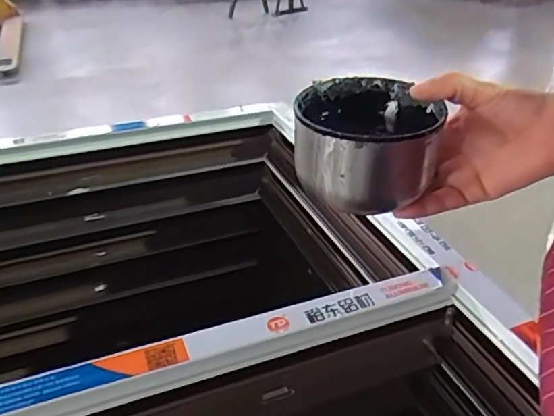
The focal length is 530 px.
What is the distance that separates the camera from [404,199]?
0.36 meters

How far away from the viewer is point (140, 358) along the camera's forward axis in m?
0.38

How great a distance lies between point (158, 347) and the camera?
0.39 m

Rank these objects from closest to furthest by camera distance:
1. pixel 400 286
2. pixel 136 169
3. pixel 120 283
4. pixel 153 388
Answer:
1. pixel 153 388
2. pixel 400 286
3. pixel 136 169
4. pixel 120 283

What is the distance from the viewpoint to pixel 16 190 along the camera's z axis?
72.0 cm

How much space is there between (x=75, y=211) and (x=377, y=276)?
0.46 m

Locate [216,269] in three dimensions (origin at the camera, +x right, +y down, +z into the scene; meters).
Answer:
(-0.104, 0.106, 0.911)

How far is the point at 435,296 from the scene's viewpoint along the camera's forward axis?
0.45 m

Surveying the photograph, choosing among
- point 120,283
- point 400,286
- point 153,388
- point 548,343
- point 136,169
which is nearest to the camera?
point 548,343

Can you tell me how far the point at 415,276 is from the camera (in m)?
0.45

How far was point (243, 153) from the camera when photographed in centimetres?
81.6

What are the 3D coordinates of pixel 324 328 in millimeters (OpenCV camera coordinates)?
(37, 93, 413)

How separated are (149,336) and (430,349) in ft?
1.87

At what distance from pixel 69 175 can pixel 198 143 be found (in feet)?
0.61

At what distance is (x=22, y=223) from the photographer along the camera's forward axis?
29.53 inches

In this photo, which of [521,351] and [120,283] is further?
[120,283]

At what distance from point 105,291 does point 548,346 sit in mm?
715

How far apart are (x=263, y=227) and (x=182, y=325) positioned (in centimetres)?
21.8

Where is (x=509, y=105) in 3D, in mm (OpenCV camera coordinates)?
(161, -71, 369)

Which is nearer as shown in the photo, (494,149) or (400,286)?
(494,149)

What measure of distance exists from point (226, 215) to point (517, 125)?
0.56m

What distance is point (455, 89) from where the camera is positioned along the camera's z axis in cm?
37.0

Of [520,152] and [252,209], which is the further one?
[252,209]
